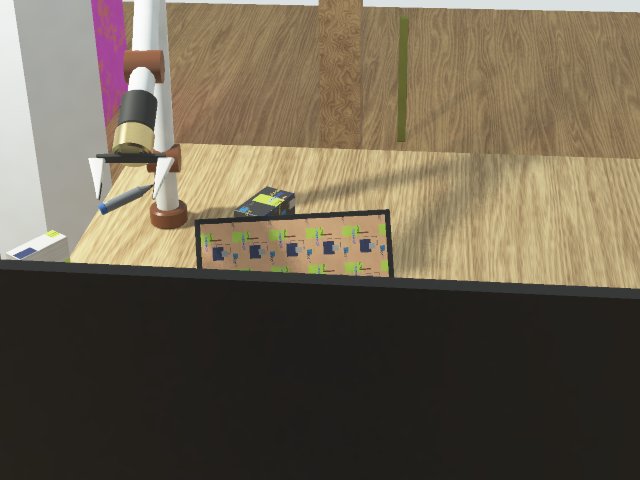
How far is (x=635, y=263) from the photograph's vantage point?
2.097 metres

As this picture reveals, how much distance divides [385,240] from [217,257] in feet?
0.918

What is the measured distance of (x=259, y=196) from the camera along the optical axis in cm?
219.3

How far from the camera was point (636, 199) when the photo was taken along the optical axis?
232.0 cm

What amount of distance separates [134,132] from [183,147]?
0.775 meters

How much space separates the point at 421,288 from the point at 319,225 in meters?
0.772

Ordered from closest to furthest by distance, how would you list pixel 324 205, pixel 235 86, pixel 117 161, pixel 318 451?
pixel 318 451 → pixel 117 161 → pixel 324 205 → pixel 235 86

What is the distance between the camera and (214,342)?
3.947ft

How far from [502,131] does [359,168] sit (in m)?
2.354

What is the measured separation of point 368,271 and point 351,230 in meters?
0.074

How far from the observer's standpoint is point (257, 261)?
189.2 centimetres

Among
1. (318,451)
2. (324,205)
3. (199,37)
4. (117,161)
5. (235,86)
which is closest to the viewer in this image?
(318,451)

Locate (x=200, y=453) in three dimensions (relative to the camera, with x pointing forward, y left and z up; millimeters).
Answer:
(1279, 133, -238)

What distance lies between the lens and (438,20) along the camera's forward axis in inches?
234.87

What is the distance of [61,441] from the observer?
1293mm

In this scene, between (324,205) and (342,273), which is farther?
(324,205)

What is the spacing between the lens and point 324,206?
7.587 ft

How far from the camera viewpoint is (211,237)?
189.2 centimetres

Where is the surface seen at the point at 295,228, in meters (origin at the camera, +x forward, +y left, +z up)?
(1.902, 0.041, 0.019)

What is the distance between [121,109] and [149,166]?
13.48 inches

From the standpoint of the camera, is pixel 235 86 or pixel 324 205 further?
pixel 235 86

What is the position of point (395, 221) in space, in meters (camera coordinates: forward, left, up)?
(2.252, -0.148, 0.036)
